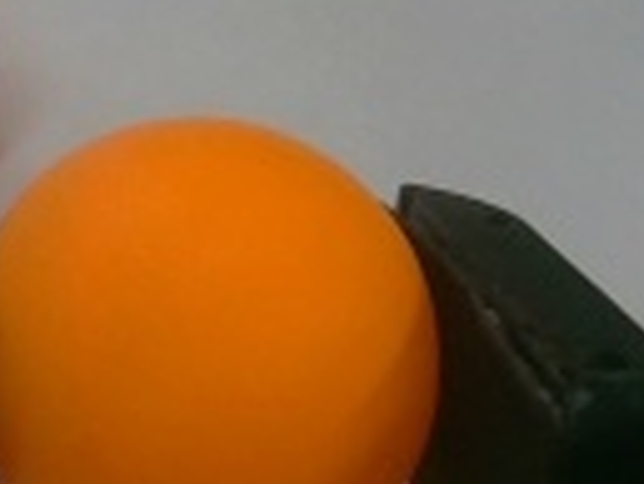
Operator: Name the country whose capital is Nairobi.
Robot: Nairobi is the capital of Kenya.
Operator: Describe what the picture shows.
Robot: A smooth orange ball sits against a dark gripper finger, with a plain grey background behind them.
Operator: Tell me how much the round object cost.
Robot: I can't tell its price from the photo.
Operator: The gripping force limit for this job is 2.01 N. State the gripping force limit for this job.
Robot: The gripping force limit is 2.01 N.
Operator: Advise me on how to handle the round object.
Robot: Grip it gently so it doesn't slip.
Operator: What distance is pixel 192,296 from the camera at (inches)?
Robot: 2.7
